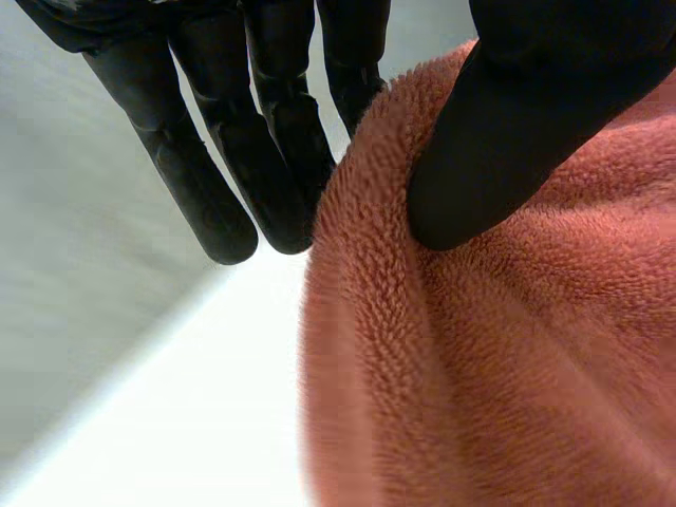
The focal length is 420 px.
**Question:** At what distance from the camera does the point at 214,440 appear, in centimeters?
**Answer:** The camera is 40.6 cm from the point at 214,440.

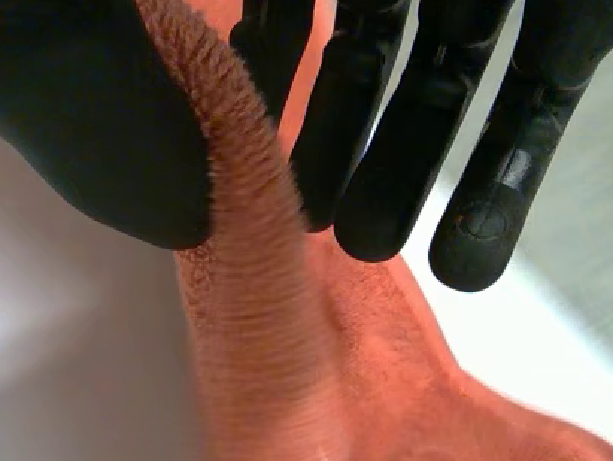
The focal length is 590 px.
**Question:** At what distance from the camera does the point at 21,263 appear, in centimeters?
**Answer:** The camera is 35.3 cm from the point at 21,263.

